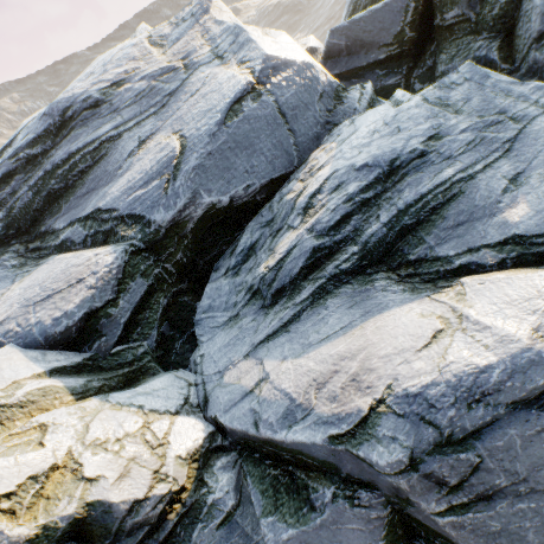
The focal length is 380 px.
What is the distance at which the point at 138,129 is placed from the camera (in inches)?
363

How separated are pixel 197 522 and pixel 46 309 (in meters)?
3.85

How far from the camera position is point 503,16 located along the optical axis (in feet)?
27.1

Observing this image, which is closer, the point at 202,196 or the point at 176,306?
the point at 202,196

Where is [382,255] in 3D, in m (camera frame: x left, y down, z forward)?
(-1.46, -0.22, 5.36)

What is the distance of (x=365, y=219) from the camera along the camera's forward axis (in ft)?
18.5

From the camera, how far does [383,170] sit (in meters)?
5.78

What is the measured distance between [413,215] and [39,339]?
5.71 metres

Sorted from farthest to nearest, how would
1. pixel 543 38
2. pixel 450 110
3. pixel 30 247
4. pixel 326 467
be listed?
1. pixel 30 247
2. pixel 543 38
3. pixel 450 110
4. pixel 326 467

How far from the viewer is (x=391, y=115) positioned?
6.75 m

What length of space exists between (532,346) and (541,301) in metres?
0.52

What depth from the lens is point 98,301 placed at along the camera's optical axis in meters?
5.83

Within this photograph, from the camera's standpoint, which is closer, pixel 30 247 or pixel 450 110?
pixel 450 110

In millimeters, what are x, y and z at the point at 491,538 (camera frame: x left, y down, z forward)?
(-1845, 2280, 3432)

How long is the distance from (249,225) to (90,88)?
7.35m

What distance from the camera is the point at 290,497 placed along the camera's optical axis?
409cm

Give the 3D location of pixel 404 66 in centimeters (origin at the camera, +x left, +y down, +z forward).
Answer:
(-356, -563, 1099)

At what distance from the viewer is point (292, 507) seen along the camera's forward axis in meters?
4.01

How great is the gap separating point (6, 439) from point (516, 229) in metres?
6.21

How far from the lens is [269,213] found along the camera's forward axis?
720cm

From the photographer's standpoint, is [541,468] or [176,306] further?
[176,306]

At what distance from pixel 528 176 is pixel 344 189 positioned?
2.22m

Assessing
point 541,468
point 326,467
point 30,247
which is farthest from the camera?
point 30,247
